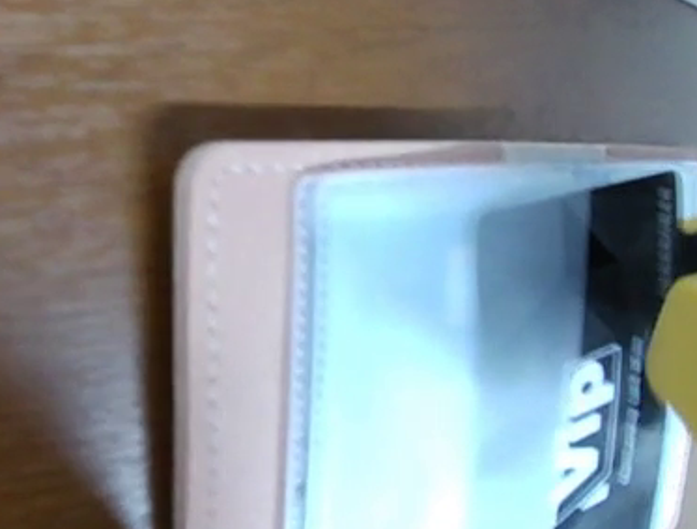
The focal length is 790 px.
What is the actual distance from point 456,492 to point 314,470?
2.7 cm

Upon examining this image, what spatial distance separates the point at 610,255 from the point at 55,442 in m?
0.09

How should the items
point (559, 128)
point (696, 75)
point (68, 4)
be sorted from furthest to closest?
point (696, 75) → point (559, 128) → point (68, 4)

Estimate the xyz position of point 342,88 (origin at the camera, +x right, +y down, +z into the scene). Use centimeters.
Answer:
(0.0, -2.4, 10.6)

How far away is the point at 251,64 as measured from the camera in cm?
9.5

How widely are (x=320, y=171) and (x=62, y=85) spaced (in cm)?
3.0

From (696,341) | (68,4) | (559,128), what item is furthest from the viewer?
(559,128)

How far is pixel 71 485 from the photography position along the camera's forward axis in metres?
0.08

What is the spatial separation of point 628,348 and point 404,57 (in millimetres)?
64

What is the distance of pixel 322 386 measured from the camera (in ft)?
0.30

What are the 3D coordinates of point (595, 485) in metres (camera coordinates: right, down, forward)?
(0.046, 0.039, 0.131)

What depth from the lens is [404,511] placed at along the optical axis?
10.2 centimetres

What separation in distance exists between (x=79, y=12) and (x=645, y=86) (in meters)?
0.13

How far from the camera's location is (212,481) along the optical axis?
0.287ft

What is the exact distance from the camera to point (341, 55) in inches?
4.14

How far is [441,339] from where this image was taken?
0.334 feet

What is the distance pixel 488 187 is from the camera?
0.343 feet

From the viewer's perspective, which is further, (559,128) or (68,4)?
(559,128)

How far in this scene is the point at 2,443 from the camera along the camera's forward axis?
78 mm

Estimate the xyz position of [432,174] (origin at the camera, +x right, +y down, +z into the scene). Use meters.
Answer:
(0.011, -0.011, 0.098)

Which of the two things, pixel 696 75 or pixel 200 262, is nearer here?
pixel 200 262

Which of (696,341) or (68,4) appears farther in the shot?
(696,341)
